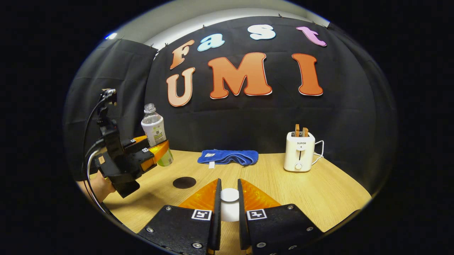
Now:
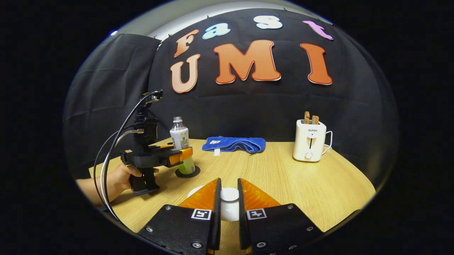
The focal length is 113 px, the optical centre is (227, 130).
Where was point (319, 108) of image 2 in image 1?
[309, 120]
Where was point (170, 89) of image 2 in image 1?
[166, 103]
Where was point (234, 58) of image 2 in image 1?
[228, 73]
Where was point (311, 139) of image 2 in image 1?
[300, 151]
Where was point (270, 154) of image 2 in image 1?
[262, 166]
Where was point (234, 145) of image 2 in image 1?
[228, 158]
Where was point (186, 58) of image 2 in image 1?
[182, 71]
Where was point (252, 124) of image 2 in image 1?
[244, 138]
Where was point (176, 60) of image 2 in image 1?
[171, 73]
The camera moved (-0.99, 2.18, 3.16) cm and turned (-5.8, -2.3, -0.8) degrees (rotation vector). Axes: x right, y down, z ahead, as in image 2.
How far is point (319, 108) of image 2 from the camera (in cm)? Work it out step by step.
Match in image 1: (309, 120)
Lens distortion: too large to triangulate
Estimated depth ~ 43.4 cm
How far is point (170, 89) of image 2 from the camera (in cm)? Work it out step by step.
Match in image 1: (166, 103)
Lens distortion: too large to triangulate
Estimated depth ~ 76.9 cm
